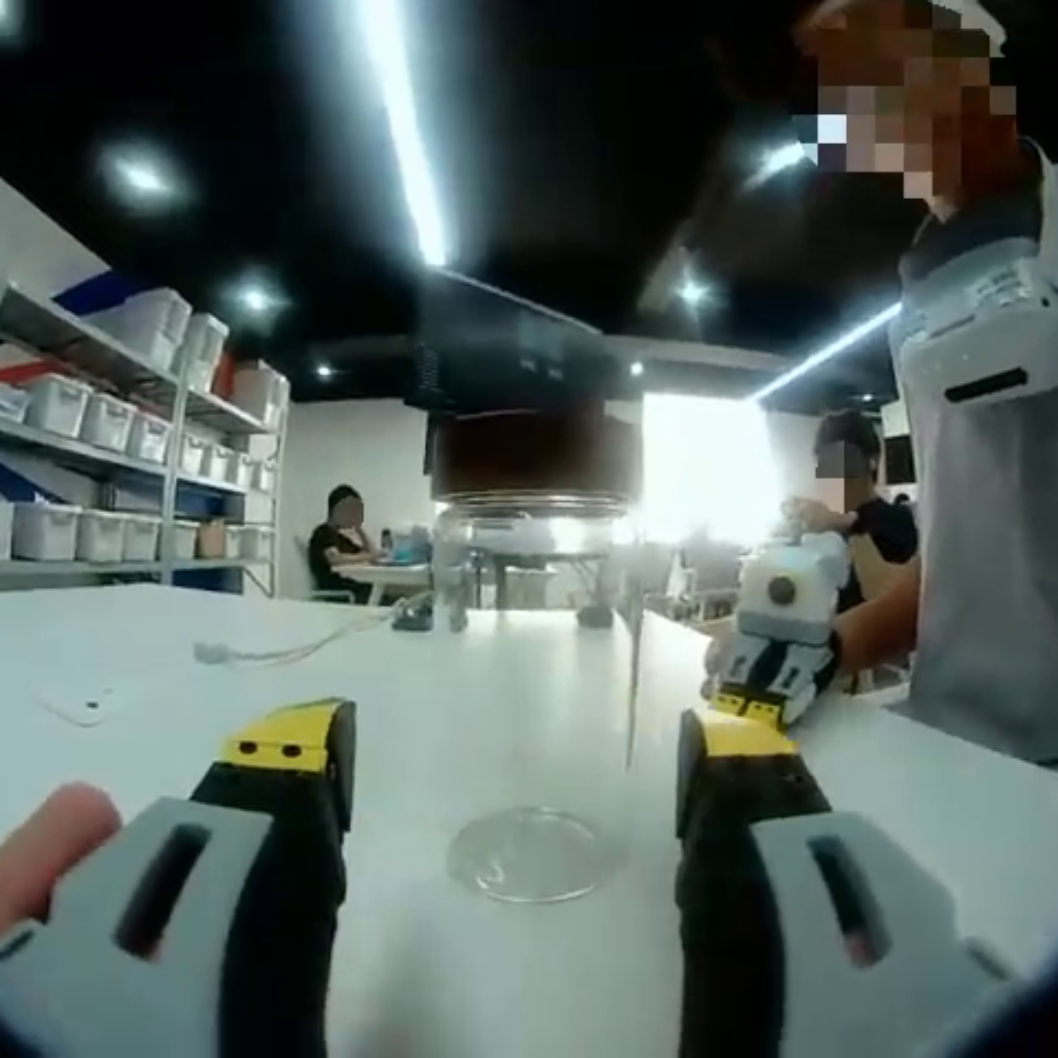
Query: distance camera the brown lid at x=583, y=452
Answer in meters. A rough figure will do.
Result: 0.14 meters
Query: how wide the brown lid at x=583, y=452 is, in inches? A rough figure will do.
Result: 1 inch
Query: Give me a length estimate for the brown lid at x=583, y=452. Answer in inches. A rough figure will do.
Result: 3 inches
